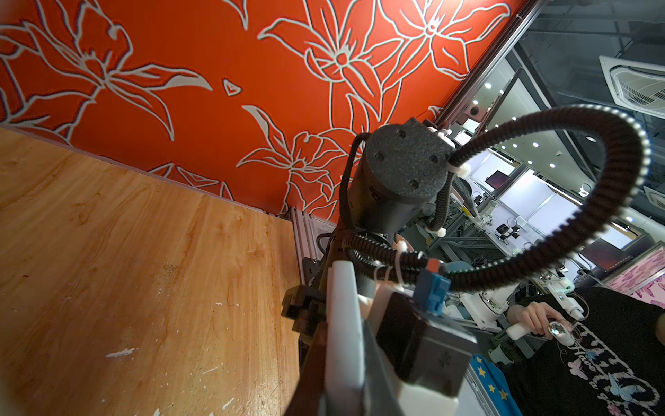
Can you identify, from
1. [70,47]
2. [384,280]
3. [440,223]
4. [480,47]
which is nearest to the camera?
[384,280]

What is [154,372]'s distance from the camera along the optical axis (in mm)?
317

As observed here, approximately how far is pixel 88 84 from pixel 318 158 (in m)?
0.547

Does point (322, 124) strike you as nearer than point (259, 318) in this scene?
No

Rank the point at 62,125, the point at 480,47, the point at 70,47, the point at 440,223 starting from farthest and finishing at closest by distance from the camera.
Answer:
the point at 480,47
the point at 62,125
the point at 70,47
the point at 440,223

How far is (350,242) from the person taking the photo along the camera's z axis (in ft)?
0.604

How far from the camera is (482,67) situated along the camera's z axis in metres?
0.689

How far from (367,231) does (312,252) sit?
0.532 metres

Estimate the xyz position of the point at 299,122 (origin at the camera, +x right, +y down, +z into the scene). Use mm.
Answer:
(-109, -206, 661)

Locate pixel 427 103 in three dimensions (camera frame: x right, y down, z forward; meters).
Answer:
(0.278, -0.280, 0.727)

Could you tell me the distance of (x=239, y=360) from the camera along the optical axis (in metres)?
0.386

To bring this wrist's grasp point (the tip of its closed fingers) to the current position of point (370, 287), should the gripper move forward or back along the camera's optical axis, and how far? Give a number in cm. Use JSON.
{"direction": "forward", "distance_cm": 8.9}

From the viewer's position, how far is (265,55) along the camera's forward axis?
55.3 cm

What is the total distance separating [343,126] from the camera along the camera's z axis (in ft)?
2.296

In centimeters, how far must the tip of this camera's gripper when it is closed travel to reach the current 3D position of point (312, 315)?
7.7

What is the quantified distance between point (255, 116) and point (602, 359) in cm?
130.2

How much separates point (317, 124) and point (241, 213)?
12.51 inches

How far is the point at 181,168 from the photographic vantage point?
0.650m

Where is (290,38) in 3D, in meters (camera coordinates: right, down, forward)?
(-0.111, -0.354, 0.547)

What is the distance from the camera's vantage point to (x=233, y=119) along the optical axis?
24.12 inches

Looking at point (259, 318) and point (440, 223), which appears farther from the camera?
point (259, 318)

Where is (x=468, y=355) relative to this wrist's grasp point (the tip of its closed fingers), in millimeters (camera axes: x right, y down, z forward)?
(53, 7, -1)

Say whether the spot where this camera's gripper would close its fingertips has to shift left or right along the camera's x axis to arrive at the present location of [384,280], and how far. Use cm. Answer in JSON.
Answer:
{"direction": "right", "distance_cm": 3.0}

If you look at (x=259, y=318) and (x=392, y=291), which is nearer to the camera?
(x=392, y=291)

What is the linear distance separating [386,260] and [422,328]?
2.18 inches

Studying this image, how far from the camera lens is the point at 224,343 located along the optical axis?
0.391m

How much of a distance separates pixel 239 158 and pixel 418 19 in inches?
23.18
